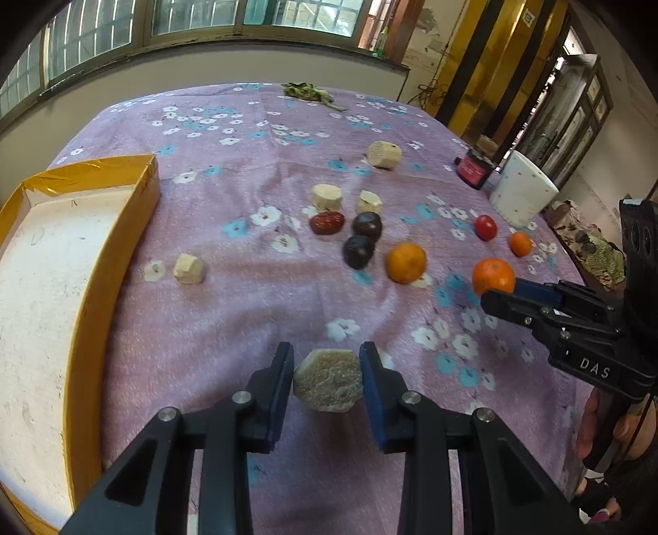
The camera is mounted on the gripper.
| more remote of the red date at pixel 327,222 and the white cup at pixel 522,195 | the white cup |
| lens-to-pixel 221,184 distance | 21 cm |
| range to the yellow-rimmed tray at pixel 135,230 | 15 cm |
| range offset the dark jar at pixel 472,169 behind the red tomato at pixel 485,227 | 8 cm |
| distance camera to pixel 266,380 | 9 cm |
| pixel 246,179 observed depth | 22 cm |
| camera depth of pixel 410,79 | 102 cm |
